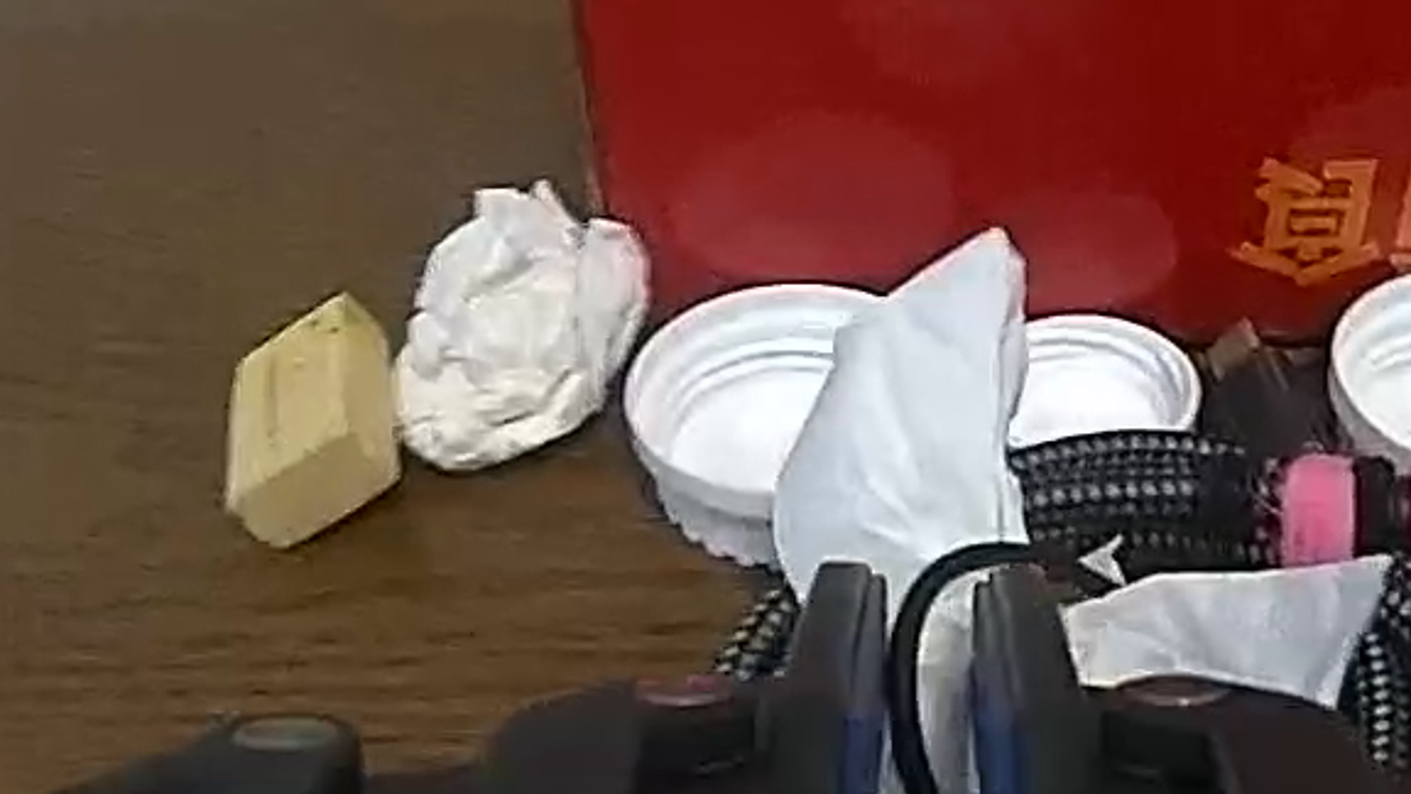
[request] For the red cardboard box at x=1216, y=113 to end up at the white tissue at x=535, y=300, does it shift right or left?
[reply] left
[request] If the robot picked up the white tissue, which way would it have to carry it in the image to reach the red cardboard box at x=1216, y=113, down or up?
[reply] up
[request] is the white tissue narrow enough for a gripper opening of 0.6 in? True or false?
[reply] false
